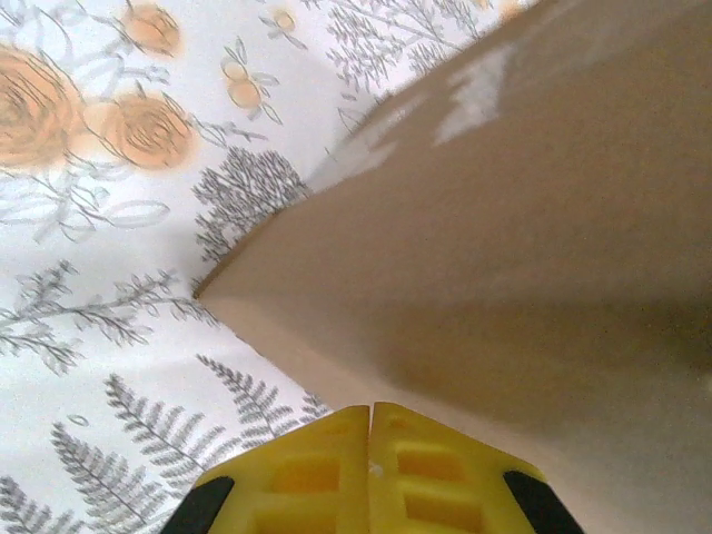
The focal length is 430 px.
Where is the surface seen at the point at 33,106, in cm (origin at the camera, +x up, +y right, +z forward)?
(5.2, -10.5, 13.9)

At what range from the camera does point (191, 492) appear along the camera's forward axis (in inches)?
2.41

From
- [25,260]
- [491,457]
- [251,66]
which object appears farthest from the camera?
[251,66]

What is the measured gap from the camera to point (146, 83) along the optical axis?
0.16 metres

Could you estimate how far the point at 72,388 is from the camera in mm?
138

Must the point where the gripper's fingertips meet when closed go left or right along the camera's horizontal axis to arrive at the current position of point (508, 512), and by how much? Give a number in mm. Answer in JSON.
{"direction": "right", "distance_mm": 17}

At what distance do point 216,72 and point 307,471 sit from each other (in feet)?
0.52

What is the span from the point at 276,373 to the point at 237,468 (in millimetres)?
111

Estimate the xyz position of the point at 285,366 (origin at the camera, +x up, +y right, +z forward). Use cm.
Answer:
(-3.8, -2.9, 16.6)

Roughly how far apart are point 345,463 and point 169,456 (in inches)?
4.39

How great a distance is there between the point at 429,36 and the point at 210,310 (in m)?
0.19

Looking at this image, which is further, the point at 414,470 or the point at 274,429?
the point at 274,429

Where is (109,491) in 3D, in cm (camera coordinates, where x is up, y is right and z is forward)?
(-7.3, -8.2, 14.0)

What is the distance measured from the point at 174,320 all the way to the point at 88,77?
0.09m

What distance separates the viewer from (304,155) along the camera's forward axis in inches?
7.57

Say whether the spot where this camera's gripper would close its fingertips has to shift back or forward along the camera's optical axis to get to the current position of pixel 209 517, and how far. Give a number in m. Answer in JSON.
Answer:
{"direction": "back", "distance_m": 0.039}

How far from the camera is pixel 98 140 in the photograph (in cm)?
14.8

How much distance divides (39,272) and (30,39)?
0.249 ft

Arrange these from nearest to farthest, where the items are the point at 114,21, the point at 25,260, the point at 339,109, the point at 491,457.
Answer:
the point at 491,457, the point at 25,260, the point at 114,21, the point at 339,109

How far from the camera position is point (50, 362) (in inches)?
5.32

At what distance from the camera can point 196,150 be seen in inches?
6.54

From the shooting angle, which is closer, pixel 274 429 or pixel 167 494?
pixel 167 494

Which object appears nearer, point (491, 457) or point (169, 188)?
point (491, 457)

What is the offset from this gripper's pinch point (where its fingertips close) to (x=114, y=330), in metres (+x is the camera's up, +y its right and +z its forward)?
(0.013, -0.085, 0.052)

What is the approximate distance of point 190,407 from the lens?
0.16 m

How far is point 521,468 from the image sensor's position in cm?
6.4

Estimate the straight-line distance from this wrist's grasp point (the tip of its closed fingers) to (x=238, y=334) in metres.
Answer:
0.09
